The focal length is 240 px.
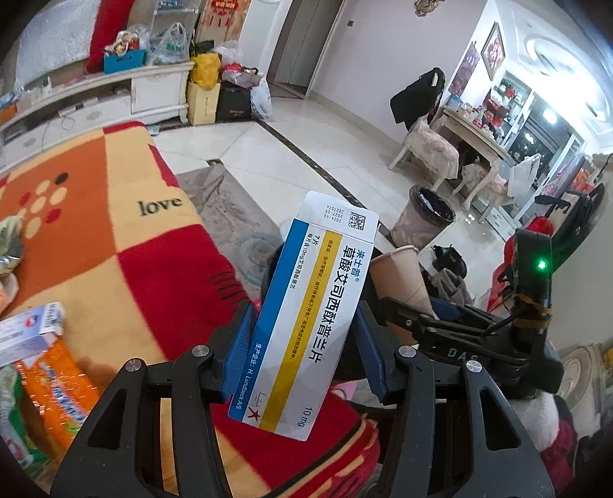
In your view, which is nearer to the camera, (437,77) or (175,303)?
(175,303)

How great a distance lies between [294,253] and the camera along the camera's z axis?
4.45 inches

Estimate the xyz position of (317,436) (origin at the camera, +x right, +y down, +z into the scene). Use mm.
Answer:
(11, 145, 142)

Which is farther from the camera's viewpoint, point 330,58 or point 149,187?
point 330,58

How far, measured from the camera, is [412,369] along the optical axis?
6.5 centimetres

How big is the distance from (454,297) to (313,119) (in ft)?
7.009

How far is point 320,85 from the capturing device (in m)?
2.715

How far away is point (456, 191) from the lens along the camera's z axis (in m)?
2.093

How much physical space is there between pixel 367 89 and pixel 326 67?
798mm

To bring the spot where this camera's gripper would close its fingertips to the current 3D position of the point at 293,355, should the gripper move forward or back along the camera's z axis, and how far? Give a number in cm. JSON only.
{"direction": "back", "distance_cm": 3.1}

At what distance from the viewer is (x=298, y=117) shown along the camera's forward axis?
2117 mm

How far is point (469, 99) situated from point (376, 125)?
1.352 metres

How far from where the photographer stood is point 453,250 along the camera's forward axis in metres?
1.134

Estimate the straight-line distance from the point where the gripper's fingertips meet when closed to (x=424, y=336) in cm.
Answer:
8.4

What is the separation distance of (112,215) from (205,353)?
0.247 m

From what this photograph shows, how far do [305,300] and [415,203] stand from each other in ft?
3.547

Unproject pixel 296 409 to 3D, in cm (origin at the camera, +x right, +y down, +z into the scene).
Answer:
(-0.3, 7.4, 9.3)

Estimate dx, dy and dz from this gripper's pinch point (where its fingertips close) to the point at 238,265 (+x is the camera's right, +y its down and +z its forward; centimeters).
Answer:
(-23.0, 1.8, 68.7)

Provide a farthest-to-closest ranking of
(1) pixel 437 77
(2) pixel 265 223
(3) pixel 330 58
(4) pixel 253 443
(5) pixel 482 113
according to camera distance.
(3) pixel 330 58 → (5) pixel 482 113 → (1) pixel 437 77 → (2) pixel 265 223 → (4) pixel 253 443

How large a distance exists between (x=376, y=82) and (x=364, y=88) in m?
0.188

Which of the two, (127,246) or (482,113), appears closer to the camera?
(127,246)

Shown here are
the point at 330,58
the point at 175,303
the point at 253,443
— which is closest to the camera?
the point at 253,443

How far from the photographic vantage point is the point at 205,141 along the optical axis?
1324 millimetres

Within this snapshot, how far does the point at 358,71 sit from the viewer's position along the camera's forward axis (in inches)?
86.95

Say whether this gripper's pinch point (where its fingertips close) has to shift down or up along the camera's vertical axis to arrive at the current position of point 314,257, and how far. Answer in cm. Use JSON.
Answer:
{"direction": "up", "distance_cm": 3.1}

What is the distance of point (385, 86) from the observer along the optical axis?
206.7 cm

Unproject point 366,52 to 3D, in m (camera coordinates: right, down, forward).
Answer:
(0.756, -2.360, 2.002)
